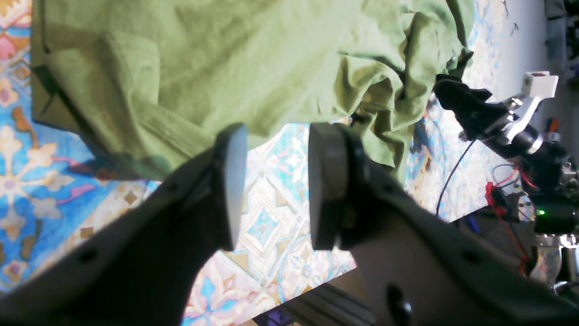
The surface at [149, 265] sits 0.069 m from the camera.
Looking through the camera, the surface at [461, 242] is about 0.066 m away.
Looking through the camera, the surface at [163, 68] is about 0.222 m away.
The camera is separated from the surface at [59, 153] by 0.191 m.
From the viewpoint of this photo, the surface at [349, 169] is 0.090 m away.
